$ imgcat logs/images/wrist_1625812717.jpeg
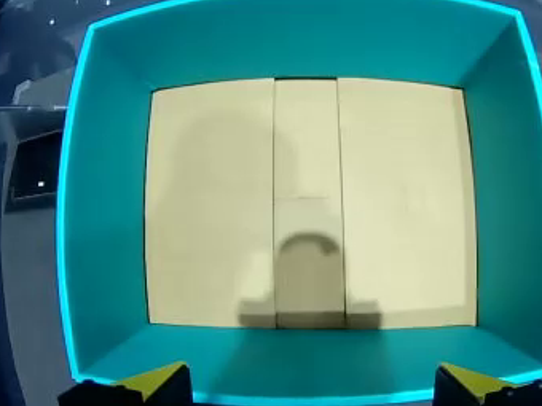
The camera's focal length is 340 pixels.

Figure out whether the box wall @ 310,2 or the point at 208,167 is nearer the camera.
The box wall @ 310,2.
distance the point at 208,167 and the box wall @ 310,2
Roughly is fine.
Roughly 8 inches in a straight line.
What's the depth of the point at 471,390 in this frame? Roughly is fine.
It's roughly 3 inches from the lens.
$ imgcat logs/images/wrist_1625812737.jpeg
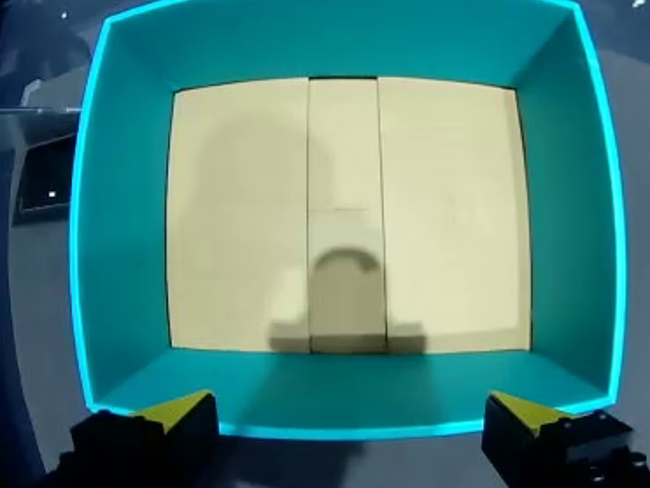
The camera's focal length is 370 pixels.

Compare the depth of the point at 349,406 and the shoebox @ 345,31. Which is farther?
That would be the shoebox @ 345,31.
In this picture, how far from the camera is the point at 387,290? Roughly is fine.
Roughly 13 inches from the viewpoint.
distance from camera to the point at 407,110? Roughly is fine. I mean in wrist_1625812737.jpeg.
It's about 13 inches away.
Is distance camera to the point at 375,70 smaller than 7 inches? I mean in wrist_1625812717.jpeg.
nope
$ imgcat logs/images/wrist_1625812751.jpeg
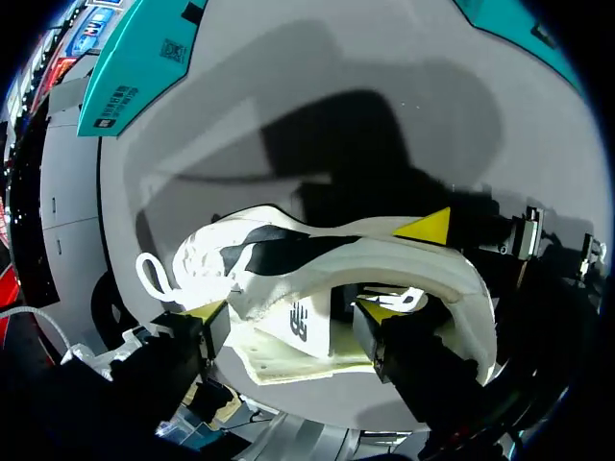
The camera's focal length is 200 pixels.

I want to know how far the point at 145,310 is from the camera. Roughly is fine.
Around 17 inches.
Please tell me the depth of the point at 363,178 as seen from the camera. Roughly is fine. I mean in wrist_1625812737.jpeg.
It's about 13 inches away.
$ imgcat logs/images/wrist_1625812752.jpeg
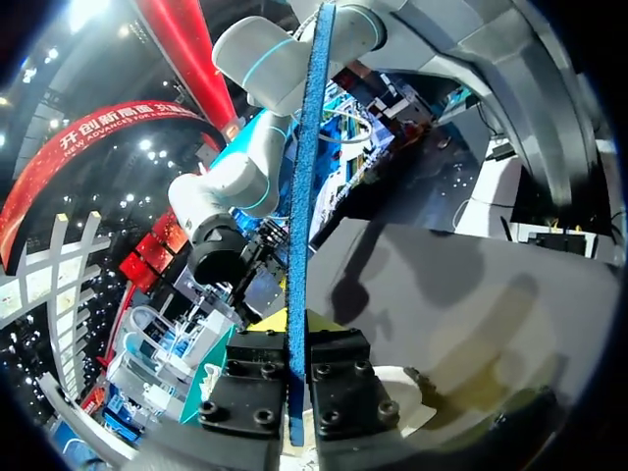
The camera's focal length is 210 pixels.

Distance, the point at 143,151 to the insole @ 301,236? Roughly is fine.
~226 inches
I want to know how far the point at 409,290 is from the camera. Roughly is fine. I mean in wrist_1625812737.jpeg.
I'd say 13 inches.
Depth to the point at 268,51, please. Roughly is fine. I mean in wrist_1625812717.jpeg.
12 inches.
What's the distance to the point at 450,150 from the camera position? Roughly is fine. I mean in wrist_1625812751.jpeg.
5 inches or so.
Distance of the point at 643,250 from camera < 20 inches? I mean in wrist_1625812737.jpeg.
yep
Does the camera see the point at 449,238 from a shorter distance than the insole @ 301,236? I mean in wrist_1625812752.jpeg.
nope
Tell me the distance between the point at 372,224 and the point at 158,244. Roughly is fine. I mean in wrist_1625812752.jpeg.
Looks like 272 inches.
